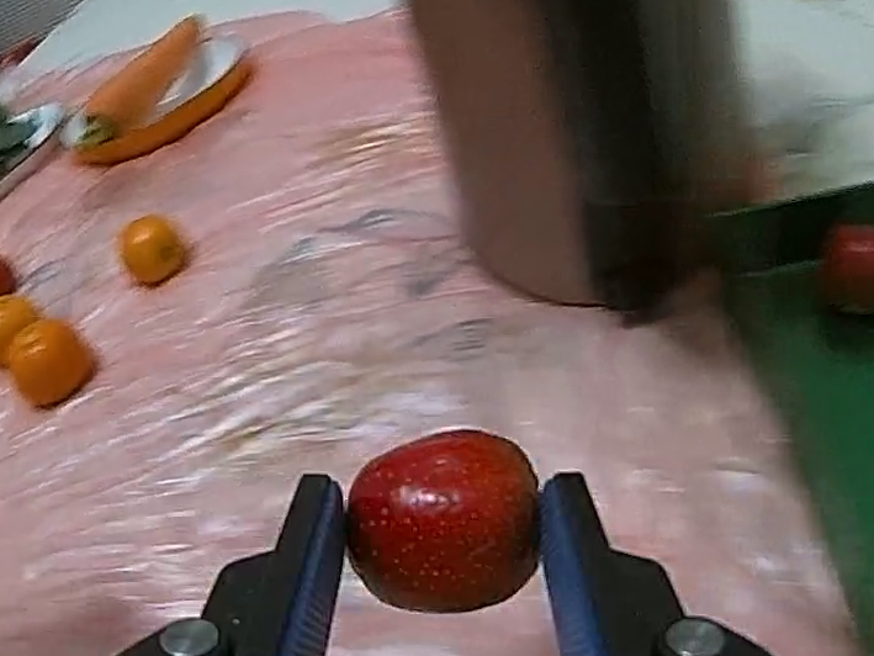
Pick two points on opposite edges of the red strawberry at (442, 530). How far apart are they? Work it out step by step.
Actual span ≈ 2.9 cm
Edges: (442, 433), (442, 610)
Span in pixels = 610 - 433 = 177 px
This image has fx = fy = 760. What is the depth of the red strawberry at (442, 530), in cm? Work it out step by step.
Depth = focal length · actual span / span in pixels = 760 · 2.9 / 177 = 12.5 cm
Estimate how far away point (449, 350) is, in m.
0.297
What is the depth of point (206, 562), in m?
0.239
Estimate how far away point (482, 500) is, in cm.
11.5
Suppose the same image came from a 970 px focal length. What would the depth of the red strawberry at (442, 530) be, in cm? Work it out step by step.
Depth = focal length · actual span / span in pixels = 970 · 2.9 / 177 = 15.9 cm
